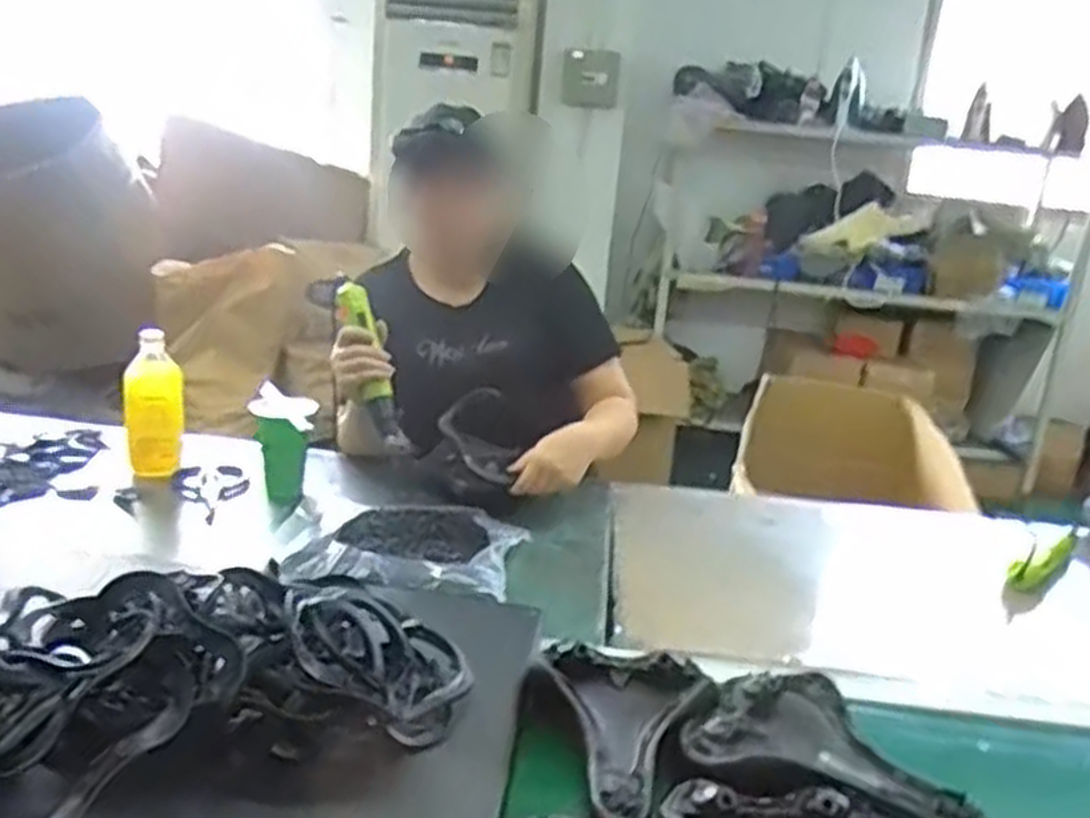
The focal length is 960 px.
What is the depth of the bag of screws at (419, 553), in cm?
122.1
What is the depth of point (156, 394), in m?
1.340
